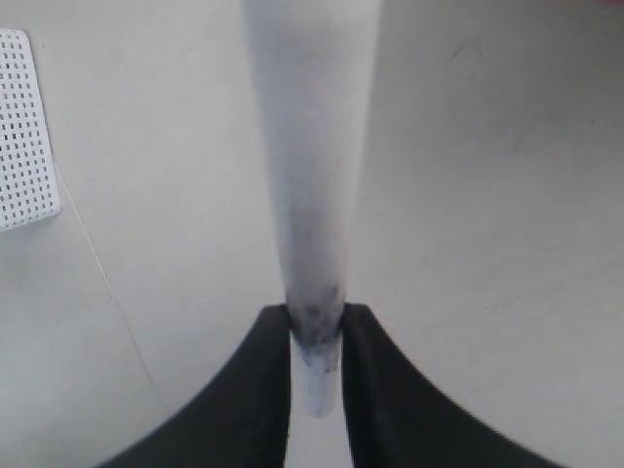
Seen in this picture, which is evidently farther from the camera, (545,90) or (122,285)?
(122,285)

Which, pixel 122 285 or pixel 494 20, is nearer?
pixel 494 20

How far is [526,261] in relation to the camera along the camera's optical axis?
0.237 meters

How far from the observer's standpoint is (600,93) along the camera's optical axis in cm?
20.3

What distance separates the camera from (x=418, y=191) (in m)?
0.263

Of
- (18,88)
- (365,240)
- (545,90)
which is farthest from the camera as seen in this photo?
(18,88)

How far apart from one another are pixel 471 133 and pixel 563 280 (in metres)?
0.082

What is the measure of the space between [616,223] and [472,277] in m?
0.072

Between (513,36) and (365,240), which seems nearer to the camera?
(513,36)

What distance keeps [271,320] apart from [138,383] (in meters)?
0.464

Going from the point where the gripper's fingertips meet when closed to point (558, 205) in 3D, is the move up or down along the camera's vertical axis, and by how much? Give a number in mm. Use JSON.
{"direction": "up", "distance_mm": 35}

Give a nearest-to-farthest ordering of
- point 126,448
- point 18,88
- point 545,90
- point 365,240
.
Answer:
point 545,90, point 365,240, point 18,88, point 126,448

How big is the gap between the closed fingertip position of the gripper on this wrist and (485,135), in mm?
158

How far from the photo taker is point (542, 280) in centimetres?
23.4

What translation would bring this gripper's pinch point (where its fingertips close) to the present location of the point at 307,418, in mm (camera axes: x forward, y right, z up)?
(240, -4, -123)

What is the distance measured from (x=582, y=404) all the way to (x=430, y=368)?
7.8 cm

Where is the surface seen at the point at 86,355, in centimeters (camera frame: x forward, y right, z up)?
(56.7, -26.2, -16.9)

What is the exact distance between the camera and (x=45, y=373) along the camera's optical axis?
0.658 metres

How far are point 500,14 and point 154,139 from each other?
279mm

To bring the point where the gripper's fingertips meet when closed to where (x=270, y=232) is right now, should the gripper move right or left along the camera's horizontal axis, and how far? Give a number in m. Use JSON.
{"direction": "left", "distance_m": 0.030}

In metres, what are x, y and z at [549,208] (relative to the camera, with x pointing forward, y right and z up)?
(0.225, 0.111, 0.002)

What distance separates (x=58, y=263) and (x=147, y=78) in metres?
0.285

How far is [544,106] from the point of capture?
21.7 centimetres

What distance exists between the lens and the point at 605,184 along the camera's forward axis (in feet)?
0.686

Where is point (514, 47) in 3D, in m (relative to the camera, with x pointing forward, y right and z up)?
(0.218, 0.092, 0.074)

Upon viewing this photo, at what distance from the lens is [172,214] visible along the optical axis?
40.4cm

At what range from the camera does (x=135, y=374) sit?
0.506m
